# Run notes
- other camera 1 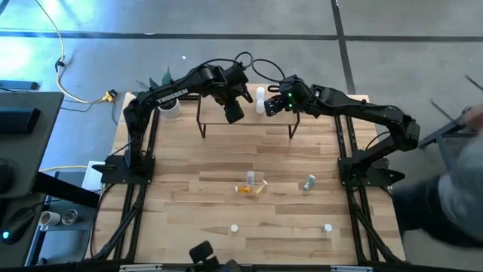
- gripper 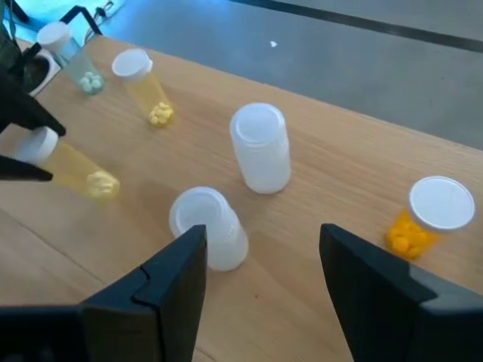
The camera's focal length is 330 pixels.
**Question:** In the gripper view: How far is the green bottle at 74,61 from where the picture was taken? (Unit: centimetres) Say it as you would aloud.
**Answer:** twenty-eight centimetres

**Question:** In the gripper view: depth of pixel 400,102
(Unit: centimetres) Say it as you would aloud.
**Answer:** one hundred forty-two centimetres

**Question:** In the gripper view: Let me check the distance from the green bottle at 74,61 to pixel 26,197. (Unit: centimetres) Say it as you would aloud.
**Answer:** twelve centimetres

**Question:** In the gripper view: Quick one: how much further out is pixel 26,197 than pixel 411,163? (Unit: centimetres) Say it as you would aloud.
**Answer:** four centimetres

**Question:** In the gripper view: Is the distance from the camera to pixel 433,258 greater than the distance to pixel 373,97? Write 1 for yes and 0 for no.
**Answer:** 0

